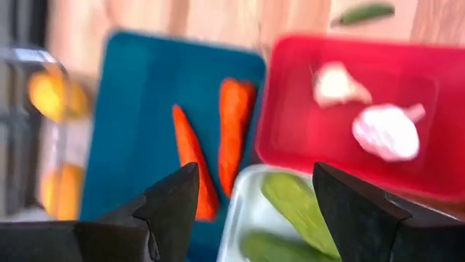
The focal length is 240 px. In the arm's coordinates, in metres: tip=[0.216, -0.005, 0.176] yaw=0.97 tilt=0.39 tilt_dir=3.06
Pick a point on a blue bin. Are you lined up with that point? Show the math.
Blue bin: at (138, 131)
Spot straight below the gripper: (273, 148)
Offset right in the picture ≈ -0.188 m
Offset up in the picture ≈ 0.019 m
Picture right, in the arm's axes = (cos(yaw), sin(yaw)) = (cos(0.97), sin(0.97)) = (0.565, 0.825)
Picture up, in the arm's axes = (-sin(yaw), cos(yaw)) = (-0.825, 0.565)
Move = offset right × picture right + offset up × picture up = -0.188 × (0.565, 0.825) + 0.019 × (-0.825, 0.565) = (-0.122, -0.144) m
Target = tip + move = (0.216, -0.005) + (-0.122, -0.144) = (0.094, -0.149) m
Length of the move = √((-0.122)² + (-0.144)²) = 0.189 m
Lined up (within 0.02 m)? 0.189 ≥ 0.02, so no
